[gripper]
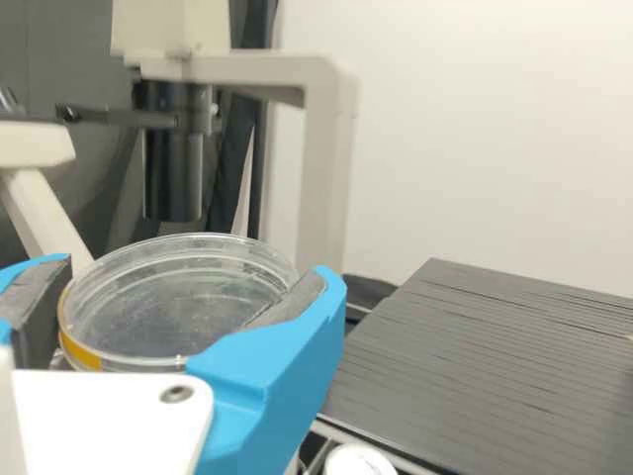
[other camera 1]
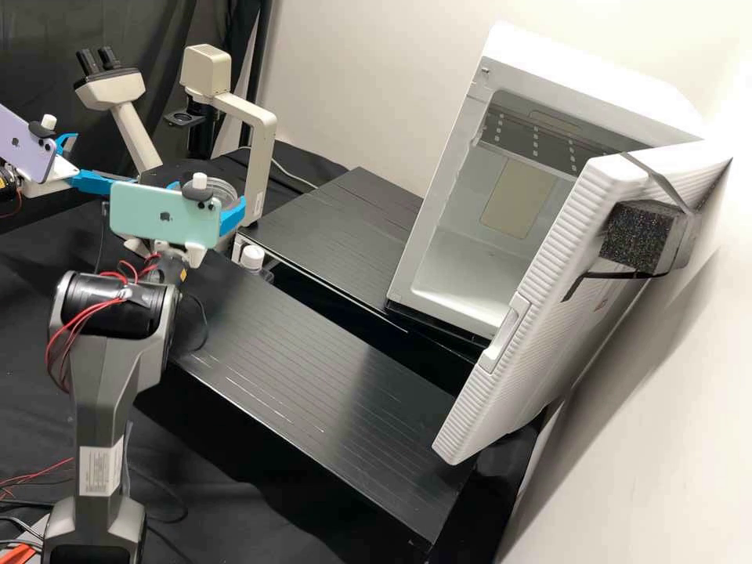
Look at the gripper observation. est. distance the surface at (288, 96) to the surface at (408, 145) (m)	0.786
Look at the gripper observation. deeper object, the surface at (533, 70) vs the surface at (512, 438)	surface at (533, 70)
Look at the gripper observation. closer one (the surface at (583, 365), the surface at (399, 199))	surface at (583, 365)
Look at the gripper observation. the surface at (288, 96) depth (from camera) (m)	0.314
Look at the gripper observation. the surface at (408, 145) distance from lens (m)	1.053
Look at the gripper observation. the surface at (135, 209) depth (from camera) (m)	1.045
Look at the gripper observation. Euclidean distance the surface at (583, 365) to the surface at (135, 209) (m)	0.937
